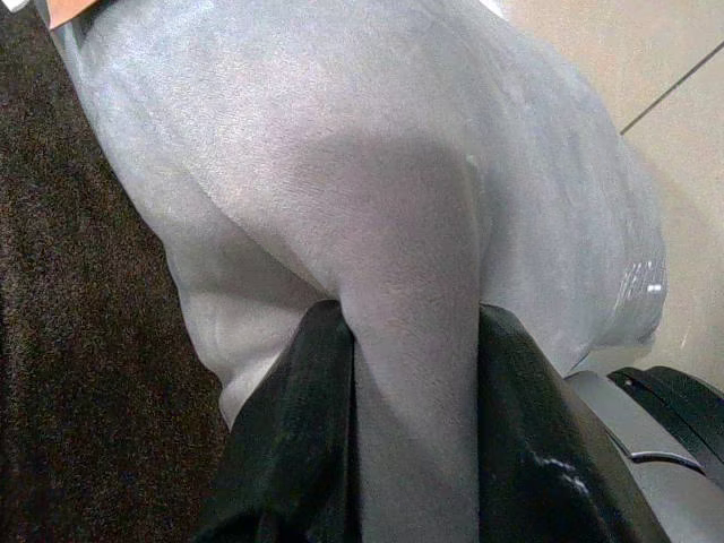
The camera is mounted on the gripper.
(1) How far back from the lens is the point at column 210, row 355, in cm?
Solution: 12.5 cm
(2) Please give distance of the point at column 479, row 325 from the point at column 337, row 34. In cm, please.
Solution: 5.7 cm
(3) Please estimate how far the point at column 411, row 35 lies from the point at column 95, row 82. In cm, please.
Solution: 7.3 cm
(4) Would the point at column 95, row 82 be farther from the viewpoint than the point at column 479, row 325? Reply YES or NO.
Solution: YES
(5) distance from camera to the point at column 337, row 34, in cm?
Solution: 8.3 cm
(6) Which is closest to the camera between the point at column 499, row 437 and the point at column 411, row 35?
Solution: the point at column 499, row 437
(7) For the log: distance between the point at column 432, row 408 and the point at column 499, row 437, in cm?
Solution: 1.0 cm
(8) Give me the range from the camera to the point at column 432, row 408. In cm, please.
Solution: 6.9 cm
